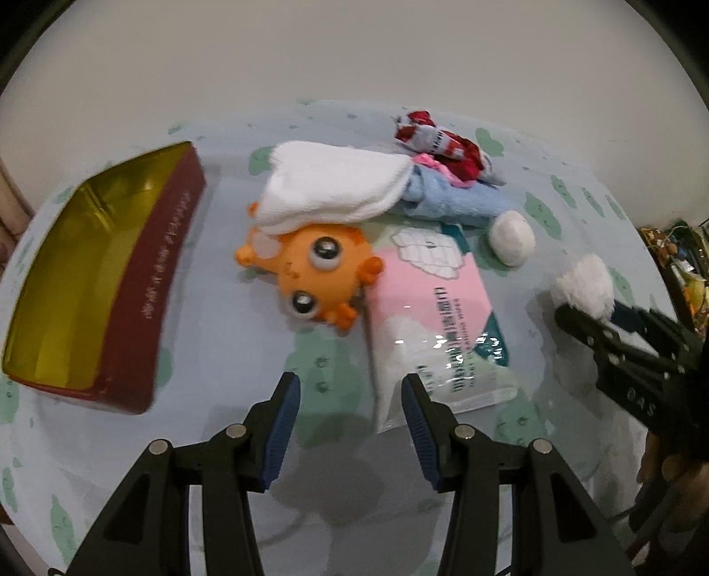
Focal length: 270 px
Input: In this photo, does point (269, 465) lie less than 15 centimetres from the point the shot was taken from?
Output: Yes.
Input: From the camera, how far is point (149, 221)?
Output: 13.2 centimetres.
Input: For the log: distance between the folded white cloth at pixel (333, 191) and the orange squeeze toy at pixel (310, 270)?
Output: 4.1 centimetres.
Input: What's the range from the camera to the open red tin at pixel (139, 281)?
Output: 12.3 centimetres.
Input: I need to know which of the orange squeeze toy at pixel (310, 270) and point (277, 418) is farther from the camera.
Output: The orange squeeze toy at pixel (310, 270).
Input: Can you tell how far point (368, 98) is from the camera?
Output: 29.4 centimetres.
